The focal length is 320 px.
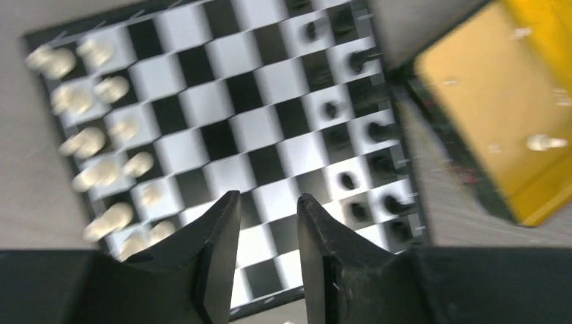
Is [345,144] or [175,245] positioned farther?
[345,144]

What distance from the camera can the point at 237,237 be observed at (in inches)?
5.25

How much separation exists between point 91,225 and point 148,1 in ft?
0.614

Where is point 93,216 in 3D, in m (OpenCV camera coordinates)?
(-0.160, 0.045, 0.259)

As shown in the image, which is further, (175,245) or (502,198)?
(502,198)

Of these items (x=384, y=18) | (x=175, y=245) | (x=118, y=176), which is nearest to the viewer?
(x=175, y=245)

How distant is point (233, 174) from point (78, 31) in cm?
16.7

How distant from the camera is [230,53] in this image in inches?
10.20

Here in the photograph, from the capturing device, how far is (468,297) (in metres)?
0.031

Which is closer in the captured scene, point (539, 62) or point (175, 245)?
point (175, 245)

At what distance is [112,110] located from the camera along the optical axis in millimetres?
252

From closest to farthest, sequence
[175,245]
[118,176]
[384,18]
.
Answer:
[175,245] < [118,176] < [384,18]

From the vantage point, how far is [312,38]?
264 millimetres

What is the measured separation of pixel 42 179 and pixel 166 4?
0.597 feet

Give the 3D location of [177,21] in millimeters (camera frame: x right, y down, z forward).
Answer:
(-87, -113, 252)

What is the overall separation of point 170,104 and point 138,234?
112mm

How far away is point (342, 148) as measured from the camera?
276mm

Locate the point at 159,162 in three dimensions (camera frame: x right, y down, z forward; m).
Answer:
(-0.104, 0.001, 0.260)

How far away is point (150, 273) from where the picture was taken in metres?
0.042

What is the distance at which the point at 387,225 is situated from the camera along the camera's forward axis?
0.942 feet

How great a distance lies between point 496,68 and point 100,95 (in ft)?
1.144

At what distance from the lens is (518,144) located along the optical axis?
0.311 metres

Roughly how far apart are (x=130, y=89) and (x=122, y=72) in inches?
0.58
